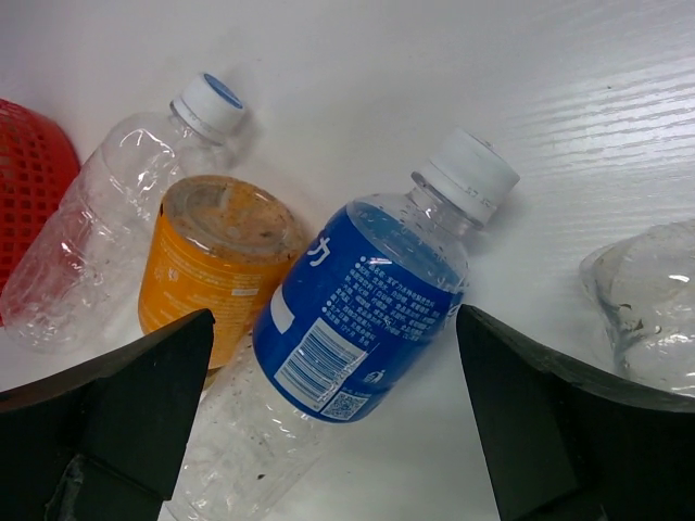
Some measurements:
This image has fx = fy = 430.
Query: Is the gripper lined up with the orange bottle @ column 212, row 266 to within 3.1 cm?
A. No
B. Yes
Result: A
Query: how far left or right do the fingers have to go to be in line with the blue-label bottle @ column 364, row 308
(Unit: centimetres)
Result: Right: 1.0 cm
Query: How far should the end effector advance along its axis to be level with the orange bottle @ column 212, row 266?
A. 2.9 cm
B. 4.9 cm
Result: A
